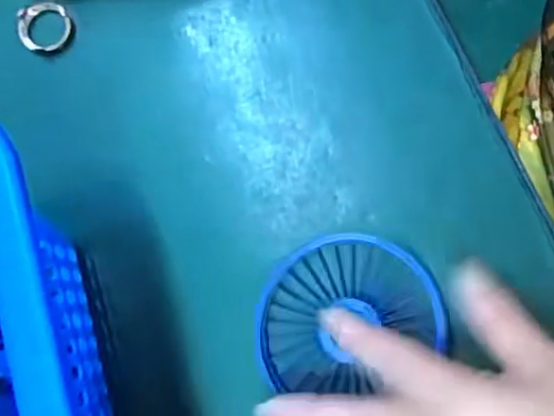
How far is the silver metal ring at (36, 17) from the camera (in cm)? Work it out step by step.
Opposite edges: (16, 28), (76, 28)
Physical span ≈ 3.2 cm
Span in pixels = 76 - 16 = 60 px
Focal length ≈ 640 px
Depth = focal length * physical span / span in pixels = 640 * 3.2 / 60 = 34.1 cm
